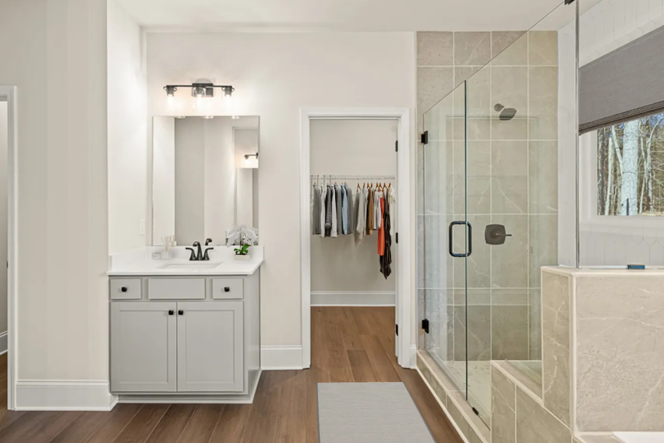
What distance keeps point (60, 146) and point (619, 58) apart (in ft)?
9.82

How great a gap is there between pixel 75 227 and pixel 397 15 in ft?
8.69

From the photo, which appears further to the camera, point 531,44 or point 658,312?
point 531,44

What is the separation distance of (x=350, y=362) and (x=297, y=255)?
39.7 inches

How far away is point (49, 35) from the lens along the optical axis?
2868mm

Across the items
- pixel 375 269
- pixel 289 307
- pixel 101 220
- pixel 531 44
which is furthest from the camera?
pixel 375 269

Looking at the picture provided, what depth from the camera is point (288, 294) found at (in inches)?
146

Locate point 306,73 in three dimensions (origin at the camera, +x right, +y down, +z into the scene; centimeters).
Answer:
(-21, -118, 366)

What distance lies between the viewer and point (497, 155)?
7.68 feet

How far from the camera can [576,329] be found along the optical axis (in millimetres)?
1525

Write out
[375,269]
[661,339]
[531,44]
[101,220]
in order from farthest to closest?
[375,269], [101,220], [531,44], [661,339]

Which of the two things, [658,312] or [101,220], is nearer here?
[658,312]

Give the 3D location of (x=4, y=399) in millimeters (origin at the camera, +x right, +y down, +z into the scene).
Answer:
(-2190, 1188, 3022)

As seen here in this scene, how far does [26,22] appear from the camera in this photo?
286 cm

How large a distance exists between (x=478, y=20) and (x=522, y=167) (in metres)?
1.92

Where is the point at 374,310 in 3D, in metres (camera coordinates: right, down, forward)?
(0.52, 1.10, 5.82)

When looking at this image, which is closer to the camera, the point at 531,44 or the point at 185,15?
the point at 531,44

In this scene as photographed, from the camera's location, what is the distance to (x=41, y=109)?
288 centimetres

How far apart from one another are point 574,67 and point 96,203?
2714 millimetres

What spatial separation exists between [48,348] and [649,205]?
327 centimetres

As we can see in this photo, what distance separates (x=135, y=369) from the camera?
2.95 m

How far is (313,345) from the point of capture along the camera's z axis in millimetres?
4343

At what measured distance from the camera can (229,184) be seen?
3632 millimetres
